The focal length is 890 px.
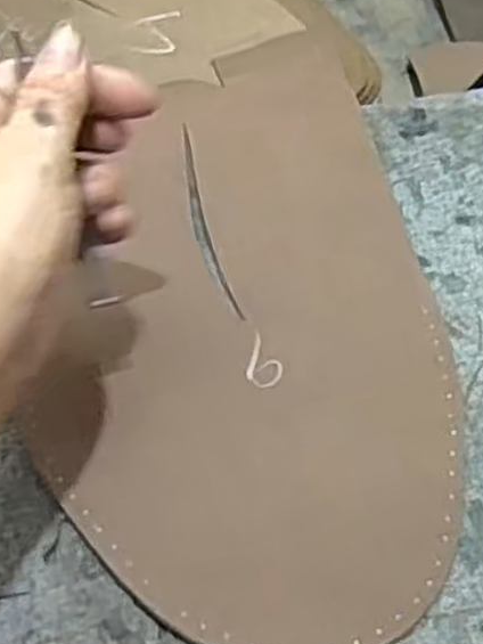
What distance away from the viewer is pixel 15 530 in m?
0.31

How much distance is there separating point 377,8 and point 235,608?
1.472 feet

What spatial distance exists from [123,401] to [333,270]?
0.323 feet

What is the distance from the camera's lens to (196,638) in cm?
28.4

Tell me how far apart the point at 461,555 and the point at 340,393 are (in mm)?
71

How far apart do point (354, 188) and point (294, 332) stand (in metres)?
0.07

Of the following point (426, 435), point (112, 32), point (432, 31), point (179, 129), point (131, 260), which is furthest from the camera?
point (432, 31)

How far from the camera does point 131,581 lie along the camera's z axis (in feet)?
0.96

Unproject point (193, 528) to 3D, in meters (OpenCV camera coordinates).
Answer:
(-0.016, 0.069, 0.304)

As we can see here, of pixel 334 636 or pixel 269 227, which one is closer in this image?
pixel 334 636

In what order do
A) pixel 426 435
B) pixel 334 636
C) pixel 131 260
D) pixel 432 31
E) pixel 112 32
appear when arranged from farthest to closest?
pixel 432 31 > pixel 112 32 > pixel 131 260 > pixel 426 435 > pixel 334 636

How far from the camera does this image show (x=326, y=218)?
37.0 cm

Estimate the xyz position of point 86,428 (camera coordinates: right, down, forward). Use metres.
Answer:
(-0.056, 0.038, 0.326)

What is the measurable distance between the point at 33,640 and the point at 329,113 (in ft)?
0.81

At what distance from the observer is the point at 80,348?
34.4 cm

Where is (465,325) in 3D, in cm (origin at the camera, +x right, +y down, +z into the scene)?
(8.9, 0.1, 34.8)

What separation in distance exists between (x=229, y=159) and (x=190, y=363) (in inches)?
3.98

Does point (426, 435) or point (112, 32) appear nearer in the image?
point (426, 435)

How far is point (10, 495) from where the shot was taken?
1.039ft

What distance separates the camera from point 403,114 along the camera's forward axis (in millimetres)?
407

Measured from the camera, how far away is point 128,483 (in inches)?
12.37

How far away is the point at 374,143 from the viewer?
1.304 feet

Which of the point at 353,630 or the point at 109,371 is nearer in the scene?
the point at 353,630
